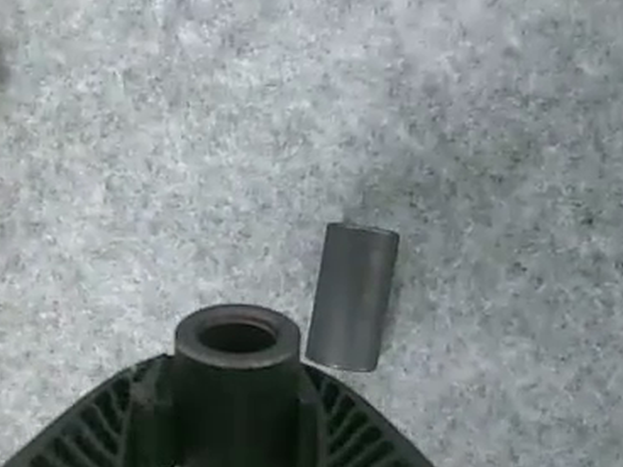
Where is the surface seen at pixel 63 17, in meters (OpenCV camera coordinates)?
(-0.068, -0.059, 0.210)

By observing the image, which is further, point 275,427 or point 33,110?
point 33,110

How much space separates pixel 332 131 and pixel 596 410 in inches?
3.75

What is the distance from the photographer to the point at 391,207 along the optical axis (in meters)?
0.197

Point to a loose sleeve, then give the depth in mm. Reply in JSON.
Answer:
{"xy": [356, 295], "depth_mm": 180}

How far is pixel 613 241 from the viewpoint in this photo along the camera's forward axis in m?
0.190

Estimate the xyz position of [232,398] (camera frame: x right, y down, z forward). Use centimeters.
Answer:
(-1.2, 2.5, 11.5)

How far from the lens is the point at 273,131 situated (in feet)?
0.662

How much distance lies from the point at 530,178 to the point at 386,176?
0.035m

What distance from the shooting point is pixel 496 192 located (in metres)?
0.194

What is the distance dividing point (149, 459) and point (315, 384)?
1.20 inches

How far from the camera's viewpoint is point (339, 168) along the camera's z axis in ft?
0.653

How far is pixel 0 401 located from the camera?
206 millimetres

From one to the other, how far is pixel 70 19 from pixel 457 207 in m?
0.117

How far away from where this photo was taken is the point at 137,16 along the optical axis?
8.18 inches

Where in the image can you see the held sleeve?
(232, 342)

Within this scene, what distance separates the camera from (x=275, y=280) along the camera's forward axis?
199 mm

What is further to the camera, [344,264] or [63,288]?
[63,288]

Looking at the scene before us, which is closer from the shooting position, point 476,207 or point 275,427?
point 275,427
